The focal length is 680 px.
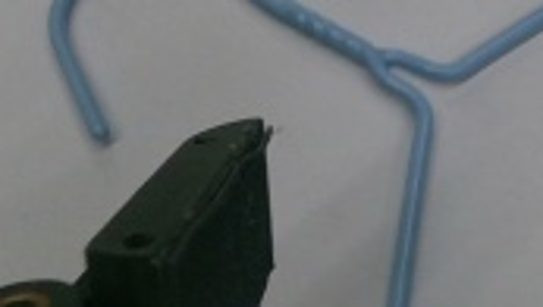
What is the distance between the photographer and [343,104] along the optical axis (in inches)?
6.67

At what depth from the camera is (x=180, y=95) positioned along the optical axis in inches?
6.92

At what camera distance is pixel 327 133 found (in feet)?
0.55

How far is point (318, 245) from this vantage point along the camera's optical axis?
155 mm

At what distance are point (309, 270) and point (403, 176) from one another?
3.1 cm

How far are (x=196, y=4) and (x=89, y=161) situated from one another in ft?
0.16

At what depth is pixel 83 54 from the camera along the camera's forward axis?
18.4 centimetres

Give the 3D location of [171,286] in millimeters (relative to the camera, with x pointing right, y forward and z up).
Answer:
(-9, 71, -13)

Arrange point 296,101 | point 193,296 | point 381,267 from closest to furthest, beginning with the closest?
point 193,296
point 381,267
point 296,101

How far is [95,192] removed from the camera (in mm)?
167

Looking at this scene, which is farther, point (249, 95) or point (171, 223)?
point (249, 95)

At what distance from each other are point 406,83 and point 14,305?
0.12m

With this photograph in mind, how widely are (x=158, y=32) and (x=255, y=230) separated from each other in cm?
10.1

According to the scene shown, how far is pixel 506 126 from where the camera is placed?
0.16m

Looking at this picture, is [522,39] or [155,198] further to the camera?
[522,39]

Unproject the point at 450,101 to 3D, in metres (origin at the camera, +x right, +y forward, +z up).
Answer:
(0.045, 0.167, 0.013)

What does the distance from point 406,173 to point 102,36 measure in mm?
86

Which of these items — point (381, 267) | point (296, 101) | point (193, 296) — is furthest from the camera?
point (296, 101)

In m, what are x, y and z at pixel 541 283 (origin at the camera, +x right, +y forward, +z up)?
(0.060, 0.145, -0.029)

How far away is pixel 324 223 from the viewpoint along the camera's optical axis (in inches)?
6.19

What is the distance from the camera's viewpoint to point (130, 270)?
0.07m

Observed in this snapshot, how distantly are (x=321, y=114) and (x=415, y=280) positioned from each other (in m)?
0.05
